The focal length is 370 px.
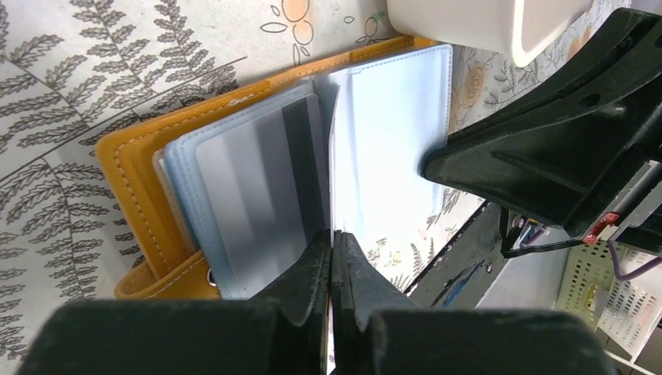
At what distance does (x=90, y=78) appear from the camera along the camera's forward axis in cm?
9.8

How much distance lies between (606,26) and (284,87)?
163 millimetres

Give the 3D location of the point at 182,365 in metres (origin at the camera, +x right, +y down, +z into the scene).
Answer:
(-0.012, 0.014, 0.030)

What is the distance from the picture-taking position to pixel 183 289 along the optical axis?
0.111 meters

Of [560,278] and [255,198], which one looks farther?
[560,278]

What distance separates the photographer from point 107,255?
0.113 metres

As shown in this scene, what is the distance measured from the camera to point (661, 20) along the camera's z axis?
0.510 feet

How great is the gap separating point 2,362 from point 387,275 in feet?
0.615

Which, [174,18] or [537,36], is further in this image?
[537,36]

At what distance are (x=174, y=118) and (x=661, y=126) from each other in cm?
19.8

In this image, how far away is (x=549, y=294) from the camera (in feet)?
2.368

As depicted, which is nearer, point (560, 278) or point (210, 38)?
point (210, 38)

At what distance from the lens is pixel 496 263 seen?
15.35 inches

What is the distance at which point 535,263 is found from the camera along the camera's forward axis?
54.1cm

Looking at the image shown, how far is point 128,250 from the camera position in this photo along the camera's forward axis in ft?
0.386

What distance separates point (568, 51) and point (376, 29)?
1.013 ft

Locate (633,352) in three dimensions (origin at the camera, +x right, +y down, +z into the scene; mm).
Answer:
(598, 327, 707)

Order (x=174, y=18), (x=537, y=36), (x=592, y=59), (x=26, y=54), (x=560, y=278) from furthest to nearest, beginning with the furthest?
(x=560, y=278)
(x=592, y=59)
(x=537, y=36)
(x=174, y=18)
(x=26, y=54)

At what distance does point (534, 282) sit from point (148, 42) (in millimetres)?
635

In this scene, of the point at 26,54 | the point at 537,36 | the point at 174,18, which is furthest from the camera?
the point at 537,36

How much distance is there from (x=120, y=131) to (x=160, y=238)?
1.26 inches

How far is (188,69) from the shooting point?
0.378ft

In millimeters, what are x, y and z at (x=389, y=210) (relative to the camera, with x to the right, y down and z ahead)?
(31, 12, 195)
